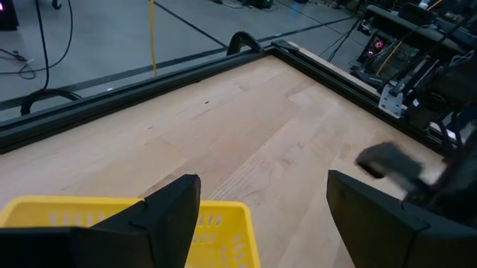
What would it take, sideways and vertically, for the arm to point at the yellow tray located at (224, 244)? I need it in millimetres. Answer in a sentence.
The move is 23 millimetres left and 96 millimetres down.
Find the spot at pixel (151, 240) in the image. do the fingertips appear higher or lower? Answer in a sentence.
In the image, the fingertips appear higher than the spot at pixel (151, 240).
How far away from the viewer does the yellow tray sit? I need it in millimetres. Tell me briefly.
Roughly 198 millimetres from the viewpoint.
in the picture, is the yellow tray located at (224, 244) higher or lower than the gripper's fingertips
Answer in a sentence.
In the picture, the yellow tray located at (224, 244) appears lower than the gripper's fingertips.
